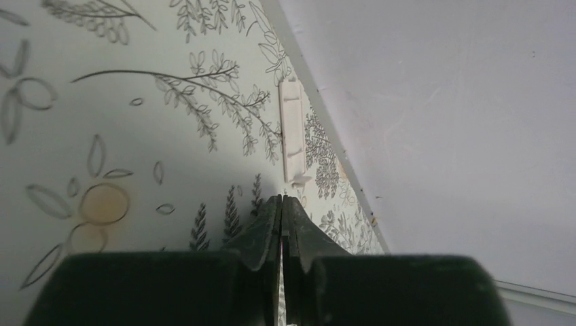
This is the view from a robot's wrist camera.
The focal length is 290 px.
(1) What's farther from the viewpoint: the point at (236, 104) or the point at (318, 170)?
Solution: point at (318, 170)
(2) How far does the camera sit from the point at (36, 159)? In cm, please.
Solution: 6.3
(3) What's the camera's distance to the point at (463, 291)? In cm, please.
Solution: 3.2
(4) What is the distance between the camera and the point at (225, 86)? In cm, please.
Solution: 11.4
